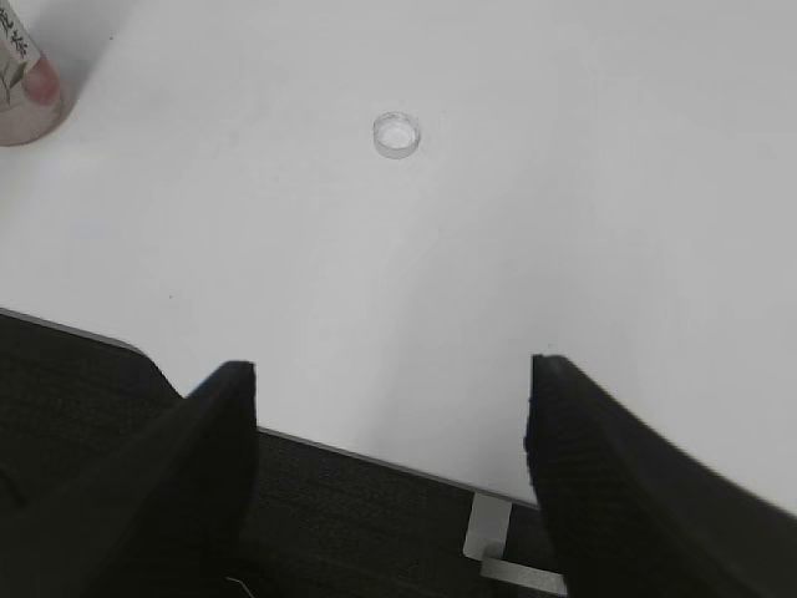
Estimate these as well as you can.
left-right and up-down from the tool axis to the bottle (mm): 218 left, then 14 up
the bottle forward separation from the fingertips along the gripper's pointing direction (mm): 296
